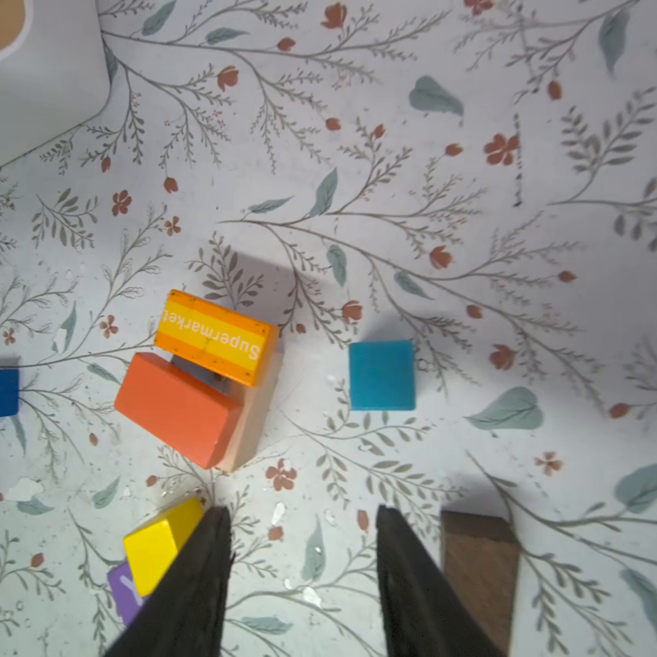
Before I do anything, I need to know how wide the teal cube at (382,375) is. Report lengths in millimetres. 29 millimetres
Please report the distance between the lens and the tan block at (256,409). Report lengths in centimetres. 19.2 centimetres
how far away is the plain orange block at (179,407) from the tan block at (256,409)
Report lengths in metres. 0.039 metres
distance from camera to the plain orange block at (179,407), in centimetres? 17.6 centimetres
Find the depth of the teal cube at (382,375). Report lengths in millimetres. 167 millimetres
